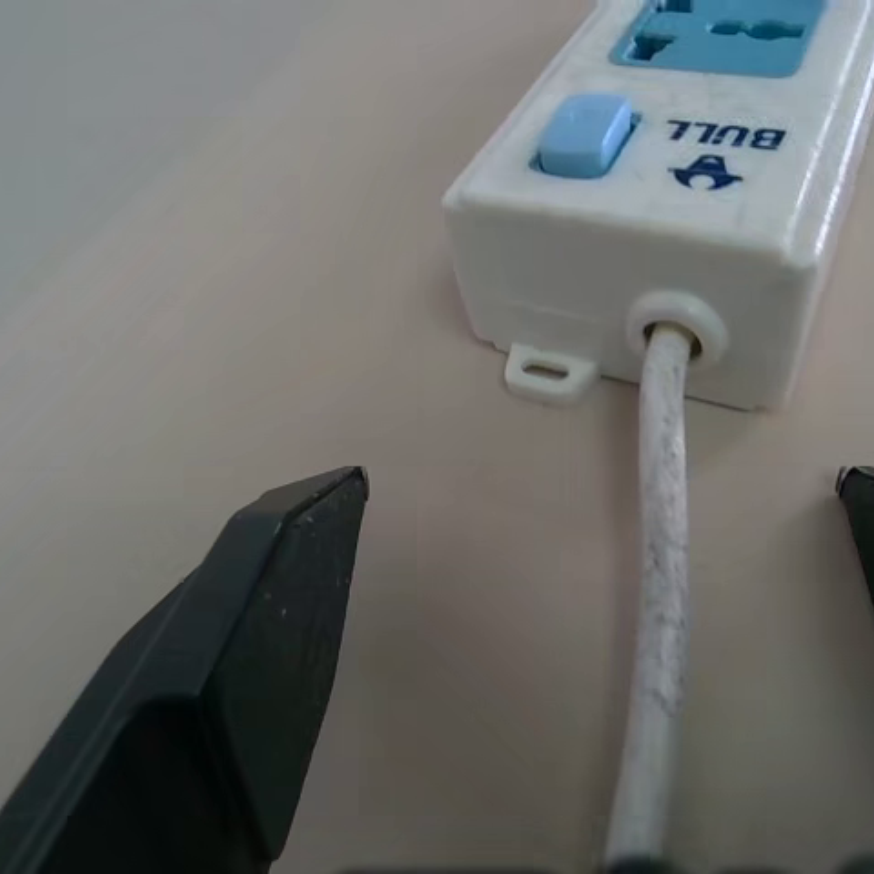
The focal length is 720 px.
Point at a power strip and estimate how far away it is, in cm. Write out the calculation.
Location: (669, 177)
Endpoints: (447, 193), (845, 205)
Span in pixels = sqrt((845 - 447)**2 + (205 - 193)**2) = 398 px
Actual span ~ 5.8 cm
Distance = focal length * actual span / span in pixels = 720 * 5.8 / 398 = 10.5 cm
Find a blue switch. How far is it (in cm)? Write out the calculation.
Location: (583, 137)
Endpoints: (543, 135), (629, 135)
Span in pixels = 629 - 543 = 86 px
Actual span ~ 1.3 cm
Distance = focal length * actual span / span in pixels = 720 * 1.3 / 86 = 10.9 cm
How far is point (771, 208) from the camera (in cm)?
9.4
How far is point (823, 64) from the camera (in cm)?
11.4
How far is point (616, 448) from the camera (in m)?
0.11
